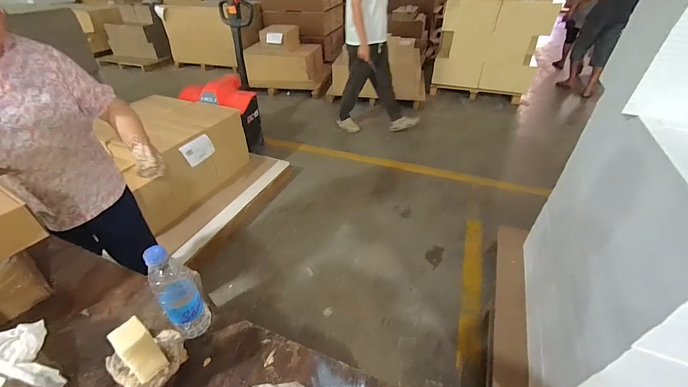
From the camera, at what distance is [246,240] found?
1.70m

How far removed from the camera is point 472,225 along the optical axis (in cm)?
171.3

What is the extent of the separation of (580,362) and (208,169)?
191.7cm

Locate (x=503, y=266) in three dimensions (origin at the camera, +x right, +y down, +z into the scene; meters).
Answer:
(0.826, 0.377, 1.573)

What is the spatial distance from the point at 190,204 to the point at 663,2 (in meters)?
2.13

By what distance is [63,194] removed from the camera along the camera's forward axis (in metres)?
0.88

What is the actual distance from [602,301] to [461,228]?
2.980 ft

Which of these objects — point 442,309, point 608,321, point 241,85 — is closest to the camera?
point 608,321

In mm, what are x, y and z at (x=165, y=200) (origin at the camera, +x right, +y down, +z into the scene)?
(-1002, 39, 1710)

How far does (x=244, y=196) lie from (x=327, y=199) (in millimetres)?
549

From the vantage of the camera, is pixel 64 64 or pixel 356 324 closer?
pixel 64 64

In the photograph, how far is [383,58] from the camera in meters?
2.47

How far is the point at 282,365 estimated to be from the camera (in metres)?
0.55

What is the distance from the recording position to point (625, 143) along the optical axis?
35.18 inches

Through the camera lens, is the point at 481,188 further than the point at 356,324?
Yes

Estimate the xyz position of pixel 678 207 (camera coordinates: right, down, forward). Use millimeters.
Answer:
(688, 29, 625)

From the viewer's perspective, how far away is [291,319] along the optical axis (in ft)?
4.77

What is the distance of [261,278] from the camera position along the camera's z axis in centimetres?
161.0

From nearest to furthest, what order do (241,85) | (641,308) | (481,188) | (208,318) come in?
(208,318) → (641,308) → (481,188) → (241,85)

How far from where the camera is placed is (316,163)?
97.44 inches

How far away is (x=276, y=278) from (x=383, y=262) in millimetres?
589

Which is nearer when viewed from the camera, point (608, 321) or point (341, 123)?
point (608, 321)

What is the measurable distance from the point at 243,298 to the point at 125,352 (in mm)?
1136
